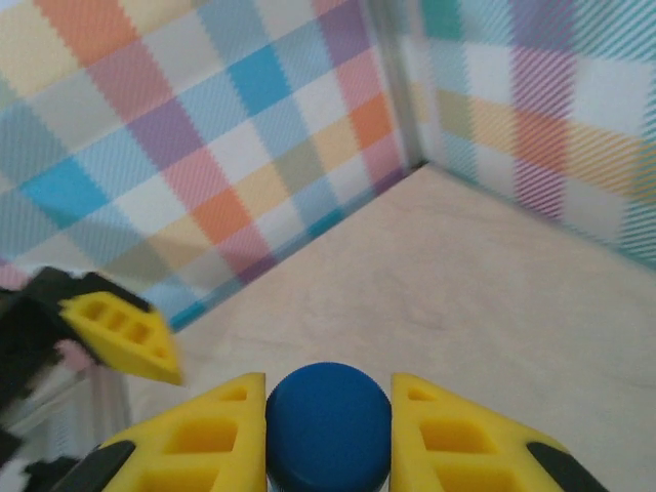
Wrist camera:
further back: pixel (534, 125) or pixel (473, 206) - pixel (473, 206)
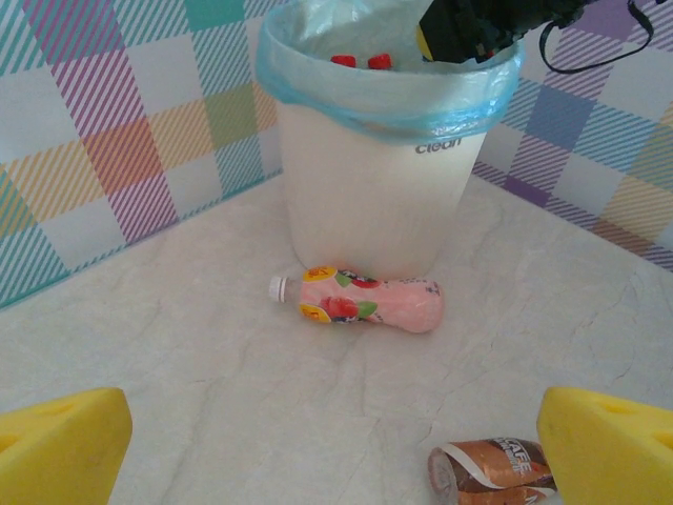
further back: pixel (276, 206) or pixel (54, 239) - pixel (276, 206)
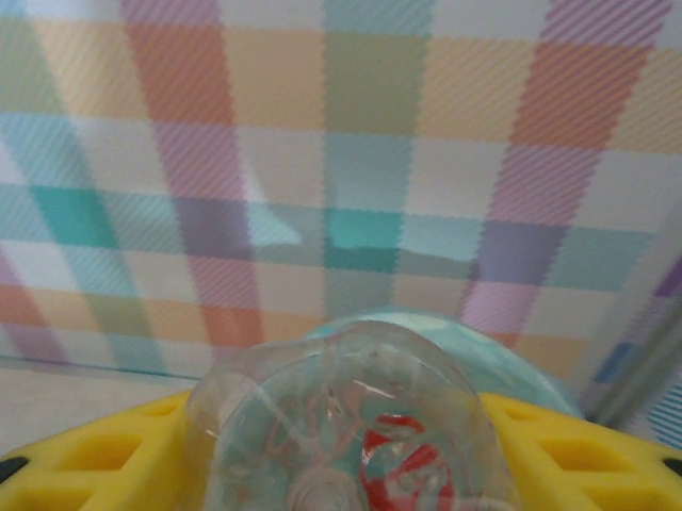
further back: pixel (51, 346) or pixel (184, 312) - pixel (51, 346)
